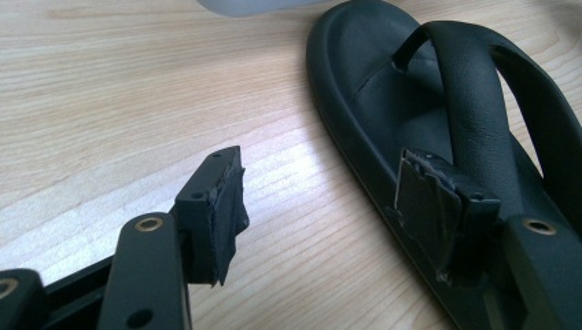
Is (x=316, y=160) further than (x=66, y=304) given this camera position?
Yes

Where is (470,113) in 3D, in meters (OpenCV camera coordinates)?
(0.083, -0.024, 0.137)

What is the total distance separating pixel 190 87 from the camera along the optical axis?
0.530 feet

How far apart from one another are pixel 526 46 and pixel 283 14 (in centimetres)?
25.0

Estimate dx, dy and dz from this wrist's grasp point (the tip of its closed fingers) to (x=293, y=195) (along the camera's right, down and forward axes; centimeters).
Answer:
(-0.9, 1.4, 4.2)

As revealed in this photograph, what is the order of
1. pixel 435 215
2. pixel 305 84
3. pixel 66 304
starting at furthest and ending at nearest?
1. pixel 305 84
2. pixel 435 215
3. pixel 66 304

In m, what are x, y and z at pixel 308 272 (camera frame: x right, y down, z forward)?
(0.008, 0.051, 0.140)

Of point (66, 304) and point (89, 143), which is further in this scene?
point (89, 143)

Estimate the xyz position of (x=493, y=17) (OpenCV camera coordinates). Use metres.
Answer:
(0.200, -0.147, 0.293)

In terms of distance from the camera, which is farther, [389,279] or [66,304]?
[389,279]

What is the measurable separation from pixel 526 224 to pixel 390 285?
3.82 inches

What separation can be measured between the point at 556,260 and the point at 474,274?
23 mm

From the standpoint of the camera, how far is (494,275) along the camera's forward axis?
6.9 centimetres

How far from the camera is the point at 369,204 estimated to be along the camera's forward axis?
16.5 centimetres

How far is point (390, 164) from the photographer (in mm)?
148

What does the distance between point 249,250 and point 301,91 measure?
0.100 m

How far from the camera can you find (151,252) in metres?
0.060

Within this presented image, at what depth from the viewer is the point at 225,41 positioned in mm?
182

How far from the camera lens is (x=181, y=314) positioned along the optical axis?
0.047 meters

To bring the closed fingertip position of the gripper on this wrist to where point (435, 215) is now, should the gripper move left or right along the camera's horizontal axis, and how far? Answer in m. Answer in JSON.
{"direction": "right", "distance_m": 0.030}

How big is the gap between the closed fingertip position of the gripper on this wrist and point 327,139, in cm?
6.6

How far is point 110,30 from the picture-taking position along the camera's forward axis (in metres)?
0.161

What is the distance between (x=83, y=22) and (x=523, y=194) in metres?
0.262

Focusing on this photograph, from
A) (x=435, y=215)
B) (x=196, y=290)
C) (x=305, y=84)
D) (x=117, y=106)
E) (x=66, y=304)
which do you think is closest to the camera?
(x=66, y=304)

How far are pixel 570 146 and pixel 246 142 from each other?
6.97 inches

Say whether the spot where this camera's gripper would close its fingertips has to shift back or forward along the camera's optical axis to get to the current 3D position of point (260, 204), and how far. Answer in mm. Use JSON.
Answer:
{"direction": "forward", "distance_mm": 35}

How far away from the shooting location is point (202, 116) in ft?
0.514
